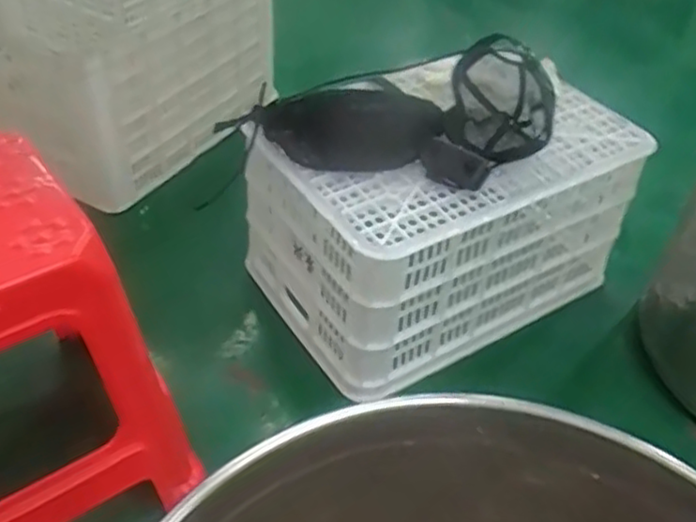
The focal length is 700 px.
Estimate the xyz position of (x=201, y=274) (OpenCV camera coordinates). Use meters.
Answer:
(-0.313, 0.029, 1.491)

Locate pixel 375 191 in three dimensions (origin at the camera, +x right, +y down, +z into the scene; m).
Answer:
(0.042, -0.106, 1.066)

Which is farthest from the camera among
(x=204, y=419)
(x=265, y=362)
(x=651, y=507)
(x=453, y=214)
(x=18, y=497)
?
(x=265, y=362)

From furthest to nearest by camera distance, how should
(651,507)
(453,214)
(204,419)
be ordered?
(204,419) → (453,214) → (651,507)

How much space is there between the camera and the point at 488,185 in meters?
1.081

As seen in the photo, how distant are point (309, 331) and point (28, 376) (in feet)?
1.570

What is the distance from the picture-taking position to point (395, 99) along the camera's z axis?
118.6 centimetres

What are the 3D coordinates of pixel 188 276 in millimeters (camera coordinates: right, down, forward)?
(-341, 33, 1492)

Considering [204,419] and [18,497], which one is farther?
[204,419]

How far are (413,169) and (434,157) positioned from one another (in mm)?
38

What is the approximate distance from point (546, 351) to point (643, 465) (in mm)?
762

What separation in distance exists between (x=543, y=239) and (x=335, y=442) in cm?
76.0

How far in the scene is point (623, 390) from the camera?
124.7 centimetres

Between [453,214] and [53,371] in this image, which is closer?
[453,214]

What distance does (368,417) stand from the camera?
542mm

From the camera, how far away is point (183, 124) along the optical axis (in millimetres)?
1572

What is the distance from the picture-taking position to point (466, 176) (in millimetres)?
1054

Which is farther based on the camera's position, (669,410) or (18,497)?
(669,410)

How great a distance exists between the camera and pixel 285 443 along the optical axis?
52.1 centimetres

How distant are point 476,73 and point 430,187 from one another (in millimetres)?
391

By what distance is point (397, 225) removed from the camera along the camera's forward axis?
1.011 metres

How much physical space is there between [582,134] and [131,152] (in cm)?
89.9

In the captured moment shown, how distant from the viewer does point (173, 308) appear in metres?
1.454
